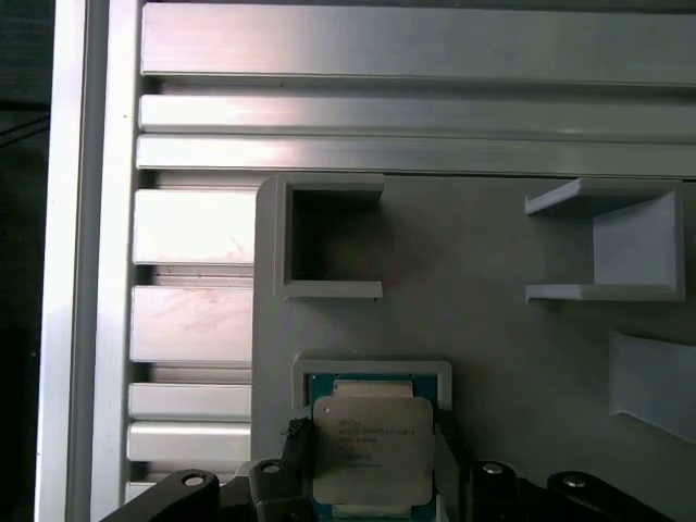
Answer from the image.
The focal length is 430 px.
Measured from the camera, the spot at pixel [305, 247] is 0.164 m away.
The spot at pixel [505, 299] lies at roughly 0.170 m from the camera.
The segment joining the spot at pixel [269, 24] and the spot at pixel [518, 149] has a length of 0.117 m.
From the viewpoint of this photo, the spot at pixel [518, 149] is 0.179 m away.
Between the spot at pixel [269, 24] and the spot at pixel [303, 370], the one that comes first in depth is the spot at pixel [303, 370].
